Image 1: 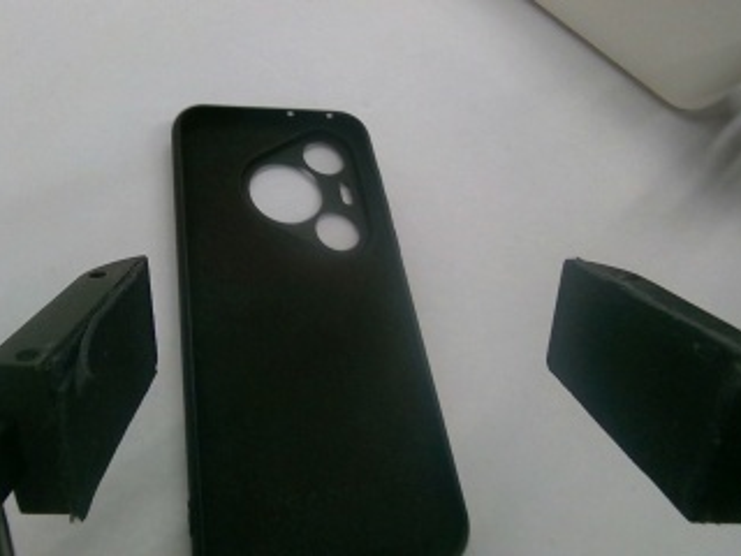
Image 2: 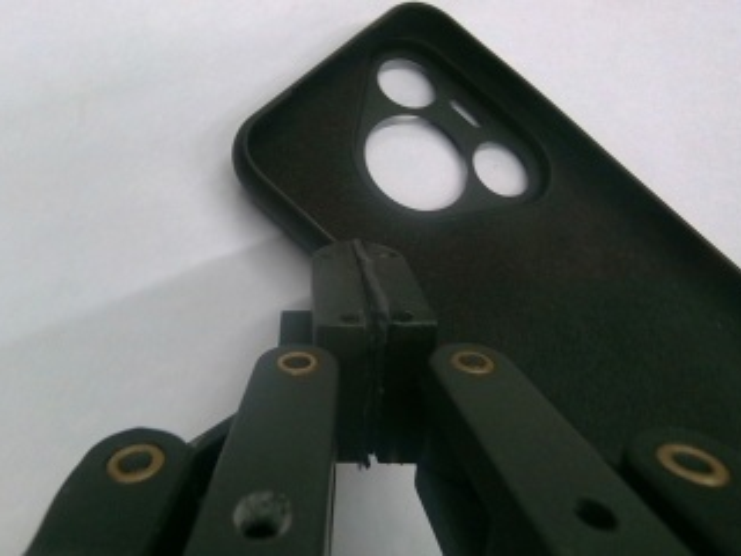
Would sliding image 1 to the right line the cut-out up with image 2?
Yes

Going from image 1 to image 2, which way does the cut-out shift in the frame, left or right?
Right

